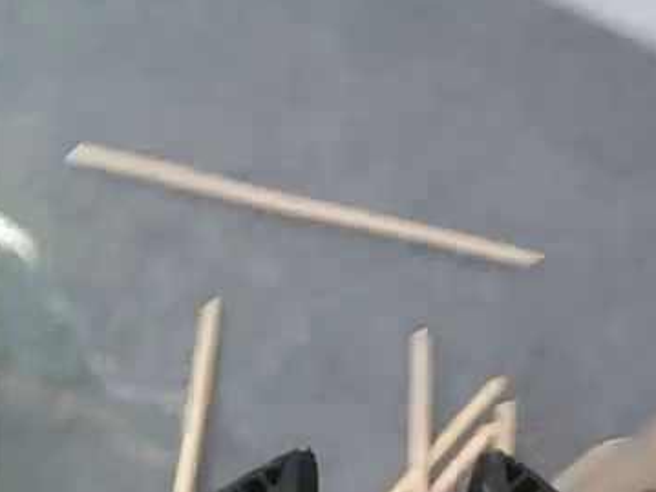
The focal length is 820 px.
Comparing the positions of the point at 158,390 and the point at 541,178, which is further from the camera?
the point at 541,178

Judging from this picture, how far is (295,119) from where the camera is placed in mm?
367

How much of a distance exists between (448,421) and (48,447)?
0.14 meters

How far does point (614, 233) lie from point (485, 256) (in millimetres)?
62

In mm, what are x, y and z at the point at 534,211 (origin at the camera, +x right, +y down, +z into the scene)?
(90, -15, 357)

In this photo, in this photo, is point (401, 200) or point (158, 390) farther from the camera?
point (401, 200)

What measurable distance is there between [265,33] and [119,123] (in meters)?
0.08

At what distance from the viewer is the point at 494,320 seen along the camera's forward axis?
329mm

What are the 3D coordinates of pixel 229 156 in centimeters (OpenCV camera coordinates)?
(-4.1, -3.7, 35.5)

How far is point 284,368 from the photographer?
0.31m

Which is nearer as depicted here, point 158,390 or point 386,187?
point 158,390

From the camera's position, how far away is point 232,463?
29.2 cm

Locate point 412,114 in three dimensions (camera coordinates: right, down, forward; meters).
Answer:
(0.038, -0.059, 0.376)

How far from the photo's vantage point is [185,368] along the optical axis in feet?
1.01

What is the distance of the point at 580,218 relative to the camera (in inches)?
14.05

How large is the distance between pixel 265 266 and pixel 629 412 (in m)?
0.16

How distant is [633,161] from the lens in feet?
1.23

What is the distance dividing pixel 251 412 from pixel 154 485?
0.138 feet

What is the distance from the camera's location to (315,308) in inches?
12.76

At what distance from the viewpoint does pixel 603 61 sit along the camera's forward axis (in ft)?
1.33
